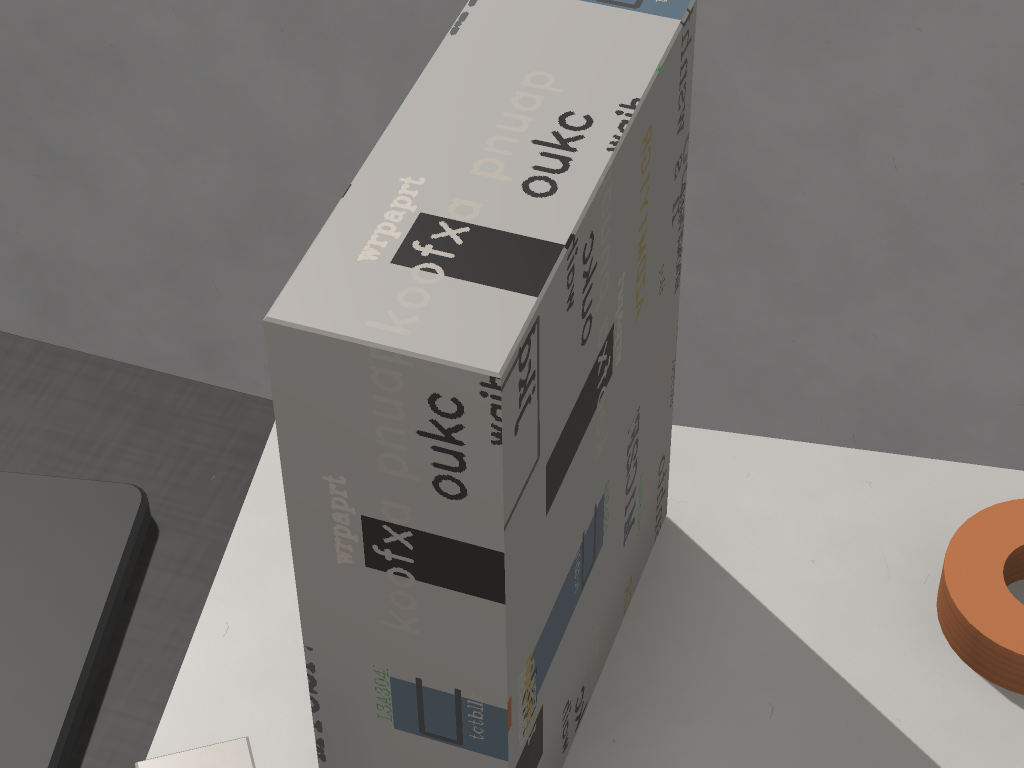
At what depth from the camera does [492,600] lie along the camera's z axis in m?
0.546

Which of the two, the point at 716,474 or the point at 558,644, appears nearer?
the point at 558,644

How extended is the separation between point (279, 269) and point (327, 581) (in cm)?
72.4

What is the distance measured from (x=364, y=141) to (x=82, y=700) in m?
0.551

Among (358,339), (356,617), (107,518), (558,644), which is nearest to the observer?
(358,339)

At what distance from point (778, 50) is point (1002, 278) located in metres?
0.168

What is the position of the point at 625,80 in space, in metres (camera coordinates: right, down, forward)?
(0.030, -0.080, 0.567)

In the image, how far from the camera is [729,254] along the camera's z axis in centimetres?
114.5

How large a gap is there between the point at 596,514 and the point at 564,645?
0.039 m

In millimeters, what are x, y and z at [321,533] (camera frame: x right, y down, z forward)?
(-49, 38, 552)

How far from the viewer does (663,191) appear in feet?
2.009

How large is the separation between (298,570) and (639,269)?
0.423 feet

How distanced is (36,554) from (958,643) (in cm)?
30.5

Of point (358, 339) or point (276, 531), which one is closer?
point (358, 339)

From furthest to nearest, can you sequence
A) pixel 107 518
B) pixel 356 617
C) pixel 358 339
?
pixel 107 518 > pixel 356 617 > pixel 358 339

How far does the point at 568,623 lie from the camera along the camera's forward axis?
62.7 centimetres

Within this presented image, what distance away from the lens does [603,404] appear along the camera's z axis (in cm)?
60.2

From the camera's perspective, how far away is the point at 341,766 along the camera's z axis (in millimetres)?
624

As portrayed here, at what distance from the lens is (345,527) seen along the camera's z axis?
54.6 centimetres

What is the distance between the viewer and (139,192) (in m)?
1.270

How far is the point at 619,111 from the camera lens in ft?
1.829

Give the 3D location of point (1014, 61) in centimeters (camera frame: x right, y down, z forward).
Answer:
(23.4, -15.0, 100.4)

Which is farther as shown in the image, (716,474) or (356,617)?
(716,474)
